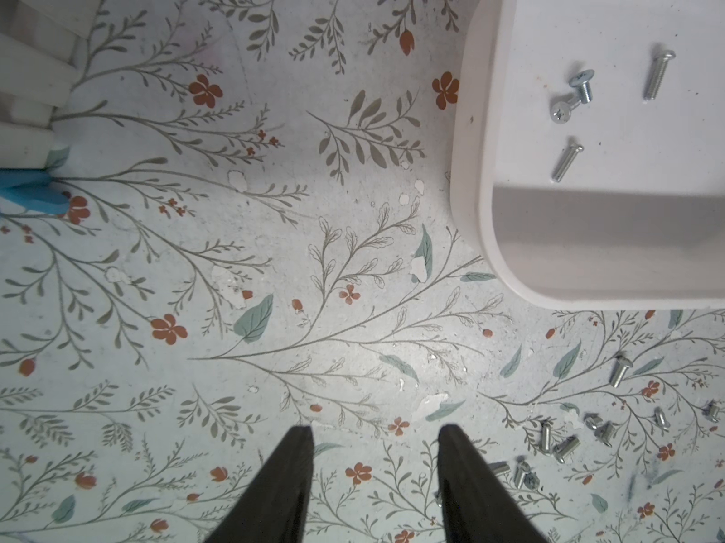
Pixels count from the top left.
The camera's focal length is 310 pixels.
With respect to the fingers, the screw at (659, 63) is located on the right.
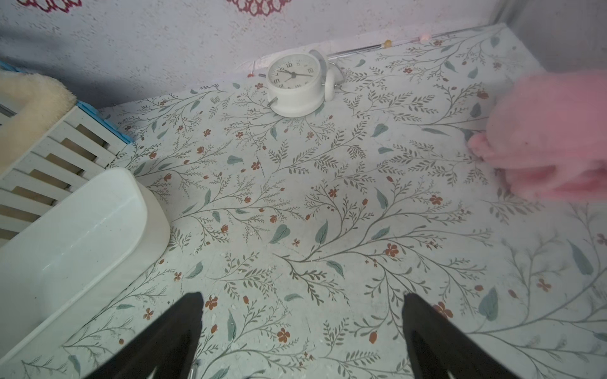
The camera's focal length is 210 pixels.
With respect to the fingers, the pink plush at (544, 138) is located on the right.
